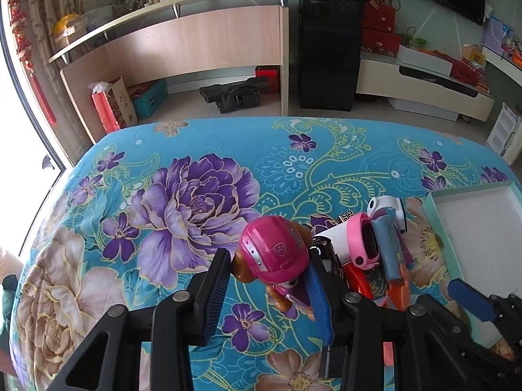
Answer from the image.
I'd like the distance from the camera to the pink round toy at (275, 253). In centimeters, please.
10.1 cm or so.
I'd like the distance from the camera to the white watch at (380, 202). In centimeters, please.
22.9 cm or so.
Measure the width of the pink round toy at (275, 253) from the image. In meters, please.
0.029 m or so.
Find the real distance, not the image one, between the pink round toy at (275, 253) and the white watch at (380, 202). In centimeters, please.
They're about 18.1 cm apart.
